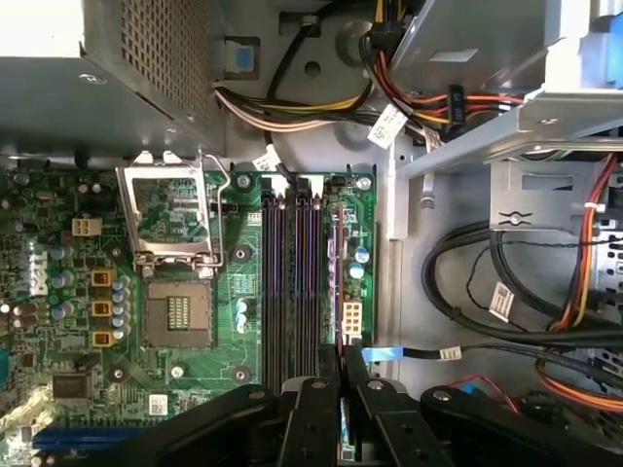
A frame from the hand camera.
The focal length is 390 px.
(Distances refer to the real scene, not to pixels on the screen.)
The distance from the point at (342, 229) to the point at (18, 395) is 224 millimetres.
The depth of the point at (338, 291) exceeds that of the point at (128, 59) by 119 millimetres.
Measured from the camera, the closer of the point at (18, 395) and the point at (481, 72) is the point at (481, 72).
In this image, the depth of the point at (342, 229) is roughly 230 millimetres.
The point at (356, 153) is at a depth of 240 millimetres.
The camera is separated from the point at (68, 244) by 226 millimetres.
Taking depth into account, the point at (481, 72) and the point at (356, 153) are 81 millimetres apart.
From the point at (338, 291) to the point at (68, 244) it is 162 millimetres.
